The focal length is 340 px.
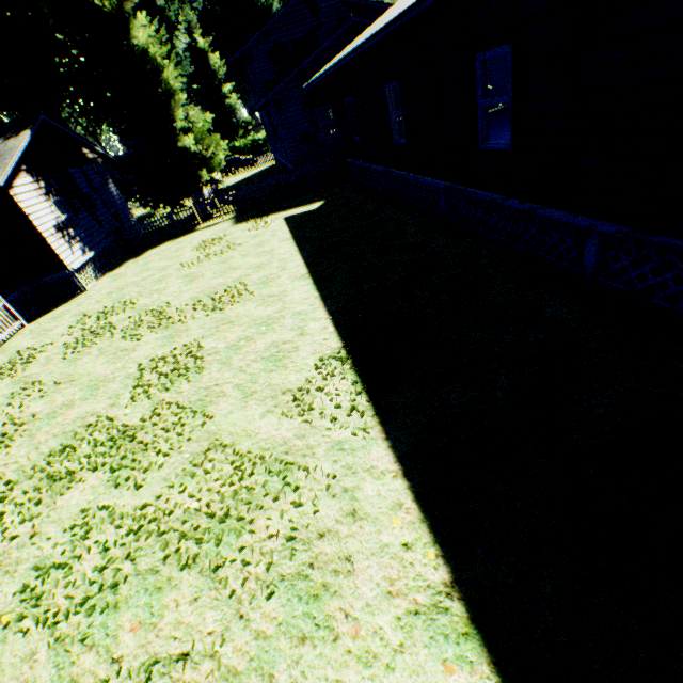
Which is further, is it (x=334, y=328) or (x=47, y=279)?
(x=47, y=279)

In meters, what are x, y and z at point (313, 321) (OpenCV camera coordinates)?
(-0.61, -0.42, 7.32)

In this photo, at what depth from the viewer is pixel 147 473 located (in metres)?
4.96

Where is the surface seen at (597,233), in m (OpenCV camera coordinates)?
(3.98, -1.69, 5.32)

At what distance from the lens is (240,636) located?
10.2ft

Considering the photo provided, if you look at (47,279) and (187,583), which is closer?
(187,583)

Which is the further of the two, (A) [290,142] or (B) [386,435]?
(A) [290,142]

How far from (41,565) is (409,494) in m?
4.56

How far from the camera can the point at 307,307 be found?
791 centimetres

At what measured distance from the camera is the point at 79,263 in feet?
48.2

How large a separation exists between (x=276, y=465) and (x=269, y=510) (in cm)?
57

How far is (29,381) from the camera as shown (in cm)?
873

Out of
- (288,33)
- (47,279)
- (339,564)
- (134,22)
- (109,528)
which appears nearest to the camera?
(339,564)

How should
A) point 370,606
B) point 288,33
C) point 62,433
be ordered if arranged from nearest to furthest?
point 370,606 < point 62,433 < point 288,33

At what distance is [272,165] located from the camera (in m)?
36.3

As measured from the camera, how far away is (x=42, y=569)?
165 inches

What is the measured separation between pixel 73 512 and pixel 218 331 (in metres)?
4.37

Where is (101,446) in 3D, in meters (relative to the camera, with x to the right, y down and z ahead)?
(-4.09, 1.79, 5.83)

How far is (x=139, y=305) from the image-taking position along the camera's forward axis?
11320mm

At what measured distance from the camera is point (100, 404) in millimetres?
6957

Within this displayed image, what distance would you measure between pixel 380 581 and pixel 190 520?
246 cm

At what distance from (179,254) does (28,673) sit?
48.7 ft

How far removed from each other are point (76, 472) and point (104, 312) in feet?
26.0
